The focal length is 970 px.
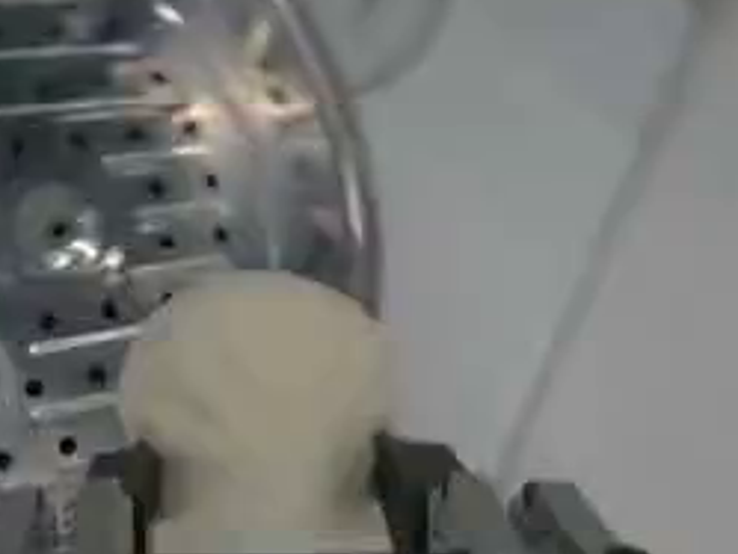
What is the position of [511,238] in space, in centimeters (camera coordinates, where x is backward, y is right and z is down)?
(-66.3, 9.1, -2.6)

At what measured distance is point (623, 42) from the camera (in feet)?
2.499

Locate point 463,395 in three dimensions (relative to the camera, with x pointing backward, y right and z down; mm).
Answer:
(-617, 55, 73)

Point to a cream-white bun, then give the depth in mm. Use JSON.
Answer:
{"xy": [253, 404], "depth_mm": 182}

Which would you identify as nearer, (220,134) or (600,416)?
(220,134)

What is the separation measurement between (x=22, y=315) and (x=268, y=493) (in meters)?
0.196

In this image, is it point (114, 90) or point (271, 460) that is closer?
point (271, 460)

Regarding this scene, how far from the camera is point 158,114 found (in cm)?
37.8

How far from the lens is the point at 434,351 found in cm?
61.3

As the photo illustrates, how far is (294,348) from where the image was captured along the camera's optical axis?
18.8 centimetres

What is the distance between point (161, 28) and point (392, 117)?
27.1 centimetres

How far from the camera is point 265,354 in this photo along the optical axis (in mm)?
186

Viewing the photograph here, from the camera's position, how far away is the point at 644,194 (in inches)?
28.05

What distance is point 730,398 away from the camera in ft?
1.686

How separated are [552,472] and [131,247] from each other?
32.4 centimetres

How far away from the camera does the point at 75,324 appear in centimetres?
34.7

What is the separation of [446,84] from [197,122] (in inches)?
12.19

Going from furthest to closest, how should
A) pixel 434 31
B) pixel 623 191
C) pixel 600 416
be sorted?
pixel 623 191 → pixel 434 31 → pixel 600 416
